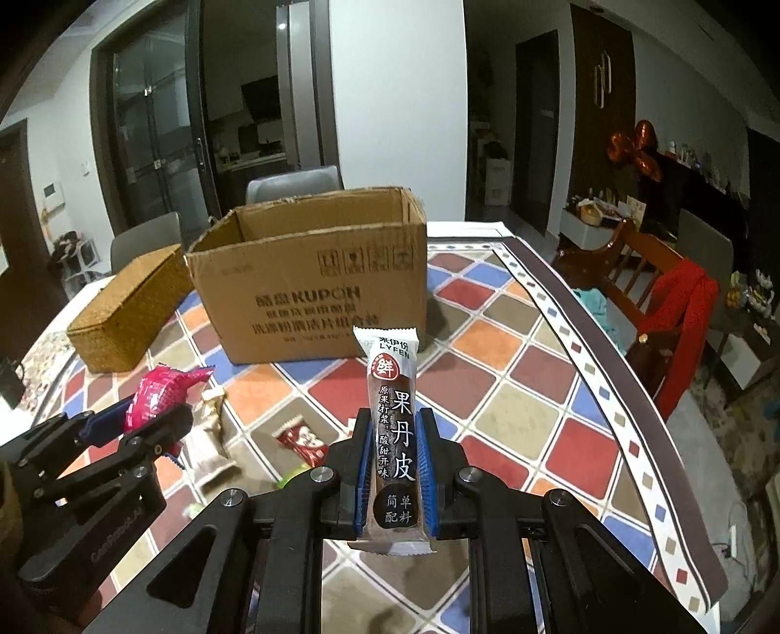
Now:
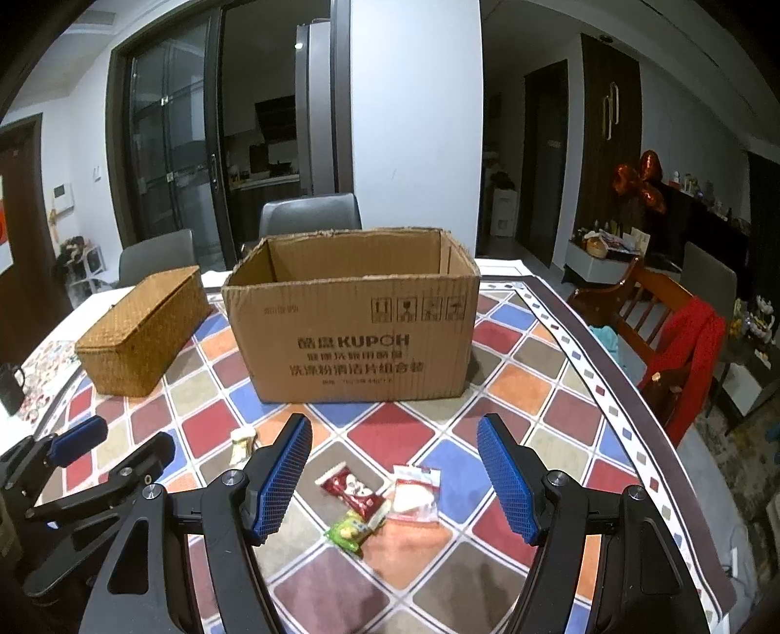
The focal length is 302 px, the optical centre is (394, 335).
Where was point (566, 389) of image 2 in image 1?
[538, 345]
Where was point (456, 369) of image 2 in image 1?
[412, 321]
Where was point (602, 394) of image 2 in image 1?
[578, 351]
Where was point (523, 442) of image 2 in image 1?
[485, 399]
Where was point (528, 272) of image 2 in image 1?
[509, 233]
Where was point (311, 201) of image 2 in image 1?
[294, 176]
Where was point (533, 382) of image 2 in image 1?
[502, 337]
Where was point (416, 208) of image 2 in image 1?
[402, 178]
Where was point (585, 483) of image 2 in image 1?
[552, 444]
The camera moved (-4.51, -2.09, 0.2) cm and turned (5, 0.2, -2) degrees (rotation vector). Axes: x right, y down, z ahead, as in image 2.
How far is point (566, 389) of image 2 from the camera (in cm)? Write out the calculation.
Same point in image 1: (538, 345)
Lens distortion: too large to triangulate
Estimated depth: about 33.2 cm
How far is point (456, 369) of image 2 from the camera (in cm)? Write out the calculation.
Same point in image 1: (412, 321)
Lens distortion: small
With the camera's turn undone = (412, 321) rotated by (-5, -0.2, 2) degrees = (411, 348)
Shift in x = 411 - 456 = -45 px
Pixels from centre = 411 - 394 = 17 px
Depth = (focal length * move right - pixels from centre * move ahead) / shift = (302 * (-4.51) - 17 * 0.2) / (-45) = (-1362.02 - 3.4) / (-45) = -1365.42 / (-45) = 30.3 cm
